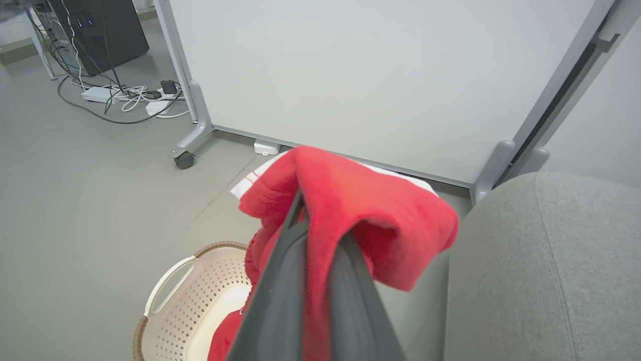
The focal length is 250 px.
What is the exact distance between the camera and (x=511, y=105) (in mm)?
543

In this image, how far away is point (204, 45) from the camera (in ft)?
2.339

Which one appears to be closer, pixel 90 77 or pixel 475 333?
pixel 475 333

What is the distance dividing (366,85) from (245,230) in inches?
19.78

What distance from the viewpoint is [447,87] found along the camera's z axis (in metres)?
0.567

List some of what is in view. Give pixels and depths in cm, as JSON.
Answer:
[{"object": "floor", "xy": [90, 200], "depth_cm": 73.3}]

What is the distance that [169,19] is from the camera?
0.688 metres

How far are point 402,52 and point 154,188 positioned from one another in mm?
818

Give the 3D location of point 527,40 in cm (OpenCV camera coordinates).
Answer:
(41.1, -26.8, 45.8)

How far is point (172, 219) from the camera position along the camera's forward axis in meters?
0.692

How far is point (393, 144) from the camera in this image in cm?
71.5

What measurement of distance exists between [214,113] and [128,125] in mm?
478

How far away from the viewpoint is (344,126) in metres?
0.730

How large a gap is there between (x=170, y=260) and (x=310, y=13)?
68.7cm

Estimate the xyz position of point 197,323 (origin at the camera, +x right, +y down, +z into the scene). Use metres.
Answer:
(-0.242, 0.292, 0.477)

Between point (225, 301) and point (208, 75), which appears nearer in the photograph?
point (225, 301)

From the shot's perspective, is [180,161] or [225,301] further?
[180,161]

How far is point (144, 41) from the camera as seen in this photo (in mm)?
1673
